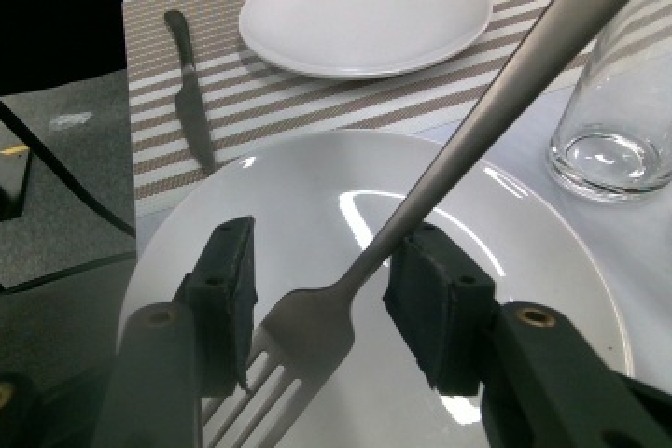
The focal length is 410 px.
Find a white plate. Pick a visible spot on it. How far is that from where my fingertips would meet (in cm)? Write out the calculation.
Where the fingertips would meet: at (320, 246), depth ≈ 11.2 cm
White plate: at (346, 40), depth ≈ 32.9 cm
Ahead = object depth - fingertip depth = 32.9 - 11.2 = 21.7 cm
Right of the fingertips ≈ 3.8 cm
Down from the fingertips ≈ -15.5 cm
Distance = sqrt(ahead^2 + right^2 + down^2) = sqrt(21.7^2 + 3.8^2 + (-15.5)^2) = 26.9 cm
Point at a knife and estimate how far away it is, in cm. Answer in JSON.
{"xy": [191, 116], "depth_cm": 29.1}
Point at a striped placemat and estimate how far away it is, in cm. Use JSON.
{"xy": [267, 103], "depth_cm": 29.5}
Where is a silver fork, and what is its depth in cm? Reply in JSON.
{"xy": [305, 336], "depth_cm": 10.4}
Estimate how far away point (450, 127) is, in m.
0.257
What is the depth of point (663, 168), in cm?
18.8
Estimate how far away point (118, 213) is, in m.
1.164
